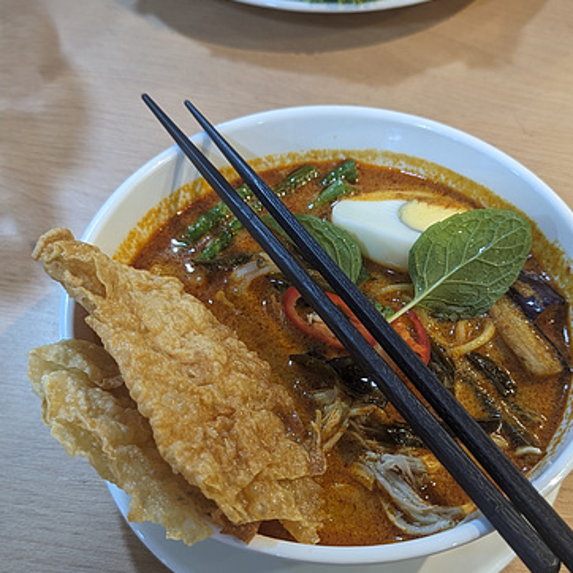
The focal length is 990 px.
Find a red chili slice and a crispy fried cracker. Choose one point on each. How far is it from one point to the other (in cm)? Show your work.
Red chili slice: pixel (331, 341), depth ≈ 36.3 cm
Crispy fried cracker: pixel (197, 388), depth ≈ 30.3 cm
Offset across the image ≈ 4.2 cm
Depth offset = 36.3 − 30.3 = 6.0 cm
Total distance = √(offset across the image² + depth offset²) = √(4.2² + 6.0²) = 7.3 cm
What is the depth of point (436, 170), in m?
0.407
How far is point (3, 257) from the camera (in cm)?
42.3
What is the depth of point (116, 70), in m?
0.502
